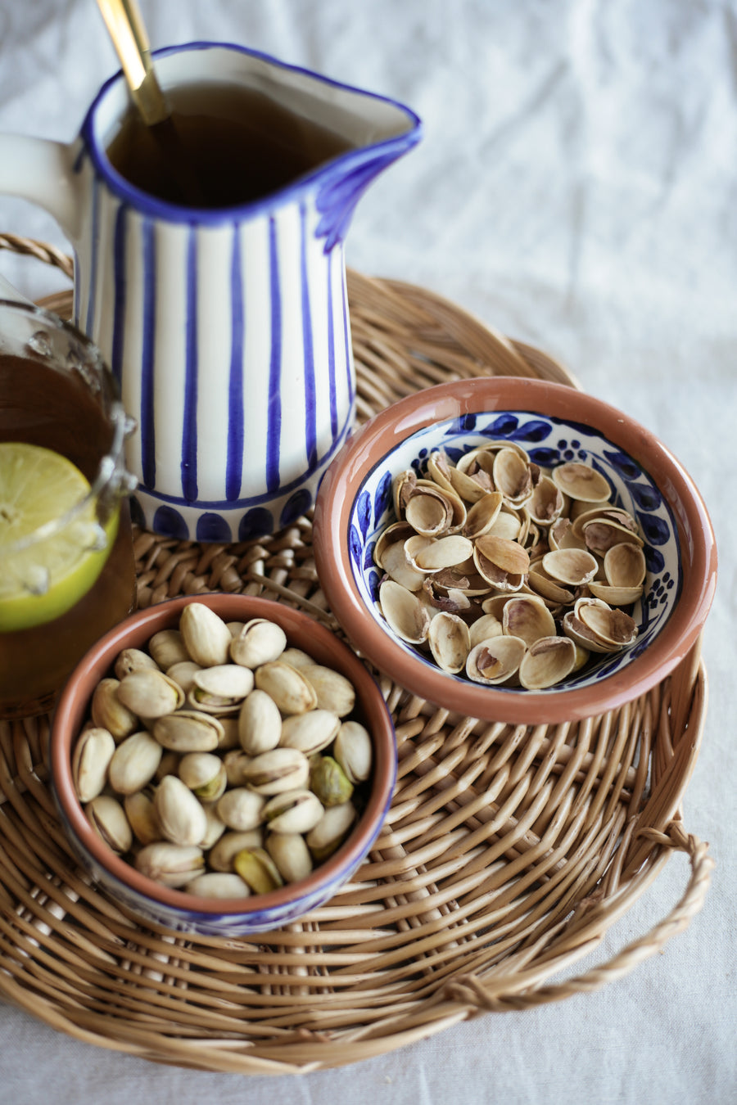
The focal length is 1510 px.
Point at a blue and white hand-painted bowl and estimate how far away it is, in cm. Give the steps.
Location: (546, 444)
Edge pixels: (324, 483), (712, 589)
Span in pixels = sqrt((712 - 324)**2 + (589 - 483)**2) = 402 px
Physical span ~ 13.1 cm
Depth = focal length * physical span / span in pixels = 1510 * 13.1 / 402 = 49.2 cm
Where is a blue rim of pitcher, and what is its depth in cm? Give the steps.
Location: (259, 204)
Edge pixels: (74, 167), (419, 127)
Span in pixels = sqrt((419 - 74)**2 + (167 - 127)**2) = 347 px
Physical span ~ 9.6 cm
Depth = focal length * physical span / span in pixels = 1510 * 9.6 / 347 = 41.8 cm
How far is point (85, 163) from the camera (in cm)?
42.4
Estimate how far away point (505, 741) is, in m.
0.49
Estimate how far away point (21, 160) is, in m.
0.43
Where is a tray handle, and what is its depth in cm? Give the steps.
Location: (608, 970)
Edge pixels: (475, 1012), (712, 868)
Span in pixels = sqrt((712 - 475)**2 + (1012 - 868)**2) = 277 px
Physical span ~ 7.8 cm
Depth = focal length * physical span / span in pixels = 1510 * 7.8 / 277 = 42.5 cm
